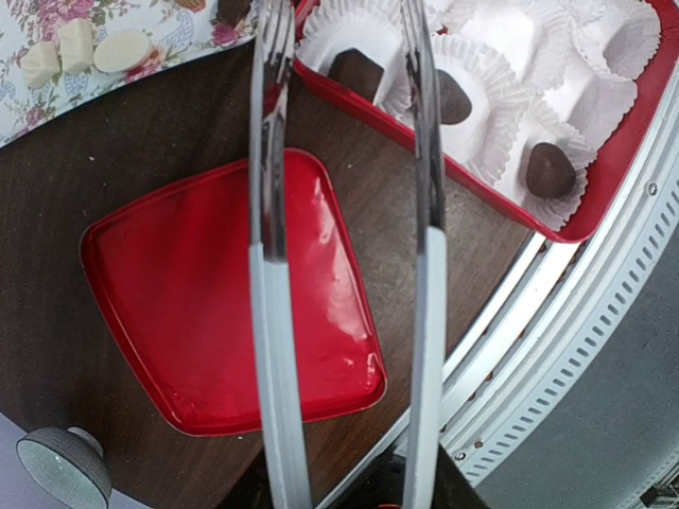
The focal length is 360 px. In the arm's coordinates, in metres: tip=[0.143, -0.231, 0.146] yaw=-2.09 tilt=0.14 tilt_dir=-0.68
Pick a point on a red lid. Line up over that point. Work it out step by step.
Red lid: pixel (166, 259)
Where the gripper would land: (348, 285)
Gap right in the picture ≈ -0.122 m
Gap up in the picture ≈ 0.018 m
Picture right, in the arm's axes = (cos(yaw), sin(yaw)) = (cos(-2.09), sin(-2.09)) = (-0.496, -0.868)
Picture up, in the arm's axes = (-sin(yaw), cos(yaw)) = (0.868, -0.496)
Move = gap right · picture right + gap up · picture up = -0.122 · (-0.496, -0.868) + 0.018 · (0.868, -0.496) = (0.076, 0.097) m
Goal = tip + move = (0.143, -0.231) + (0.076, 0.097) = (0.219, -0.134) m
Length of the move = √(0.076² + 0.097²) = 0.123 m
Lined up before the move (within 0.02 m)? 0.123 ≥ 0.02, so no
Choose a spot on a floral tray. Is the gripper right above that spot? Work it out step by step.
Floral tray: pixel (185, 34)
Where the gripper would land: (348, 285)
Gap right in the picture ≈ -0.099 m
Gap up in the picture ≈ 0.161 m
Picture right, in the arm's axes = (cos(yaw), sin(yaw)) = (cos(-2.09), sin(-2.09)) = (-0.496, -0.868)
Picture up, in the arm's axes = (-sin(yaw), cos(yaw)) = (0.868, -0.496)
Move = gap right · picture right + gap up · picture up = -0.099 · (-0.496, -0.868) + 0.161 · (0.868, -0.496) = (0.189, 0.006) m
Goal = tip + move = (0.143, -0.231) + (0.189, 0.006) = (0.332, -0.225) m
Length of the move = √(0.189² + 0.006²) = 0.189 m
Lined up (within 0.02 m)? 0.189 ≥ 0.02, so no
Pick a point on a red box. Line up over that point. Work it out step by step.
Red box: pixel (607, 174)
Where the gripper would land: (348, 285)
Gap right in the picture ≈ 0.147 m
Gap up in the picture ≈ 0.081 m
Picture right, in the arm's axes = (cos(yaw), sin(yaw)) = (cos(-2.09), sin(-2.09)) = (-0.496, -0.868)
Picture up, in the arm's axes = (-sin(yaw), cos(yaw)) = (0.868, -0.496)
Move = gap right · picture right + gap up · picture up = 0.147 · (-0.496, -0.868) + 0.081 · (0.868, -0.496) = (-0.003, -0.168) m
Goal = tip + move = (0.143, -0.231) + (-0.003, -0.168) = (0.140, -0.399) m
Length of the move = √((-0.003)² + (-0.168)²) = 0.168 m
Lined up before the move (within 0.02 m)? 0.168 ≥ 0.02, so no
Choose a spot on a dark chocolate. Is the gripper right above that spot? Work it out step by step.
Dark chocolate: pixel (550, 175)
Where the gripper would land: (348, 285)
Gap right in the picture ≈ 0.120 m
Gap up in the picture ≈ 0.076 m
Picture right, in the arm's axes = (cos(yaw), sin(yaw)) = (cos(-2.09), sin(-2.09)) = (-0.496, -0.868)
Picture up, in the arm's axes = (-sin(yaw), cos(yaw)) = (0.868, -0.496)
Move = gap right · picture right + gap up · picture up = 0.120 · (-0.496, -0.868) + 0.076 · (0.868, -0.496) = (0.006, -0.142) m
Goal = tip + move = (0.143, -0.231) + (0.006, -0.142) = (0.149, -0.373) m
Length of the move = √(0.006² + (-0.142)²) = 0.142 m
Lined up (within 0.02 m)? 0.142 ≥ 0.02, so no
